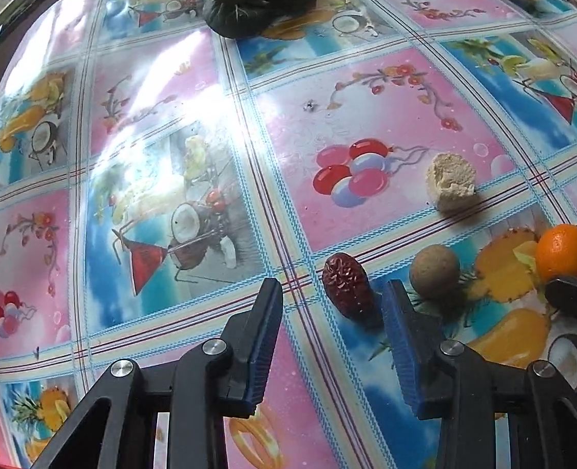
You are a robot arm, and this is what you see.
Distance of pixel (270, 45) from the lens, in centimeters?
23.1 centimetres
how far apart pixel (180, 132) and pixel (270, 45)
(Unit: centimeters)
10.7 centimetres
How much distance separates the camera from pixel (269, 261), in centimeters?
15.6 centimetres
